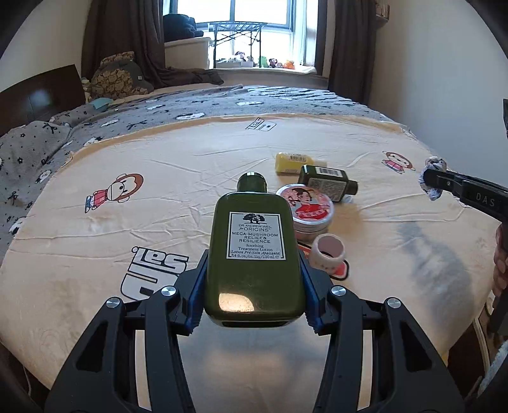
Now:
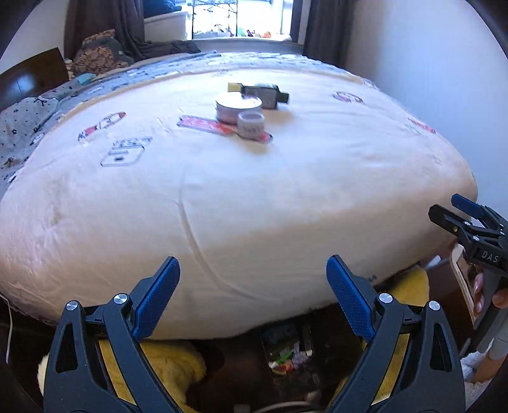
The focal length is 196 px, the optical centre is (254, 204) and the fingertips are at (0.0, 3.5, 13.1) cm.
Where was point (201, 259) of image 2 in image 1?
out of view
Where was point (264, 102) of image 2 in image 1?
[331, 197]
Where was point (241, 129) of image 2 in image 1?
[316, 263]
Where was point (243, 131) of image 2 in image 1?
[319, 266]
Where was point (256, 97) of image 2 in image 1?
[324, 197]
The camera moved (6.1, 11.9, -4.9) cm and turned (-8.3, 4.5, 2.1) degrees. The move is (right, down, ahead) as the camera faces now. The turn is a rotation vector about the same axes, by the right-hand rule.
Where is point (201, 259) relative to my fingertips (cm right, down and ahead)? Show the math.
Same point in image 1: out of view, so can't triangulate
Depth by eye ≈ 14.1 cm
Right of the camera ≈ -4.0 cm
Down from the camera ≈ 4.2 cm
Offset = (right, down, depth) - fingertips = (-4.0, 4.2, 14.1) - (0.0, 3.5, 13.1) = (-4.0, 0.7, 1.0) cm
Is that point where the fingertips would close? maybe
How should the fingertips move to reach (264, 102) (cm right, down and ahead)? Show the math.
Same point in image 1: (331, 197)
Lens distortion: too large to triangulate
Depth by eye ≈ 29.4 cm
Right of the camera ≈ 1.7 cm
Down from the camera ≈ -16.9 cm
Offset = (right, down, depth) - fingertips = (1.7, -16.9, 29.4) - (0.0, 3.5, 13.1) = (1.7, -20.4, 16.3) cm
Is that point where the fingertips would close? no
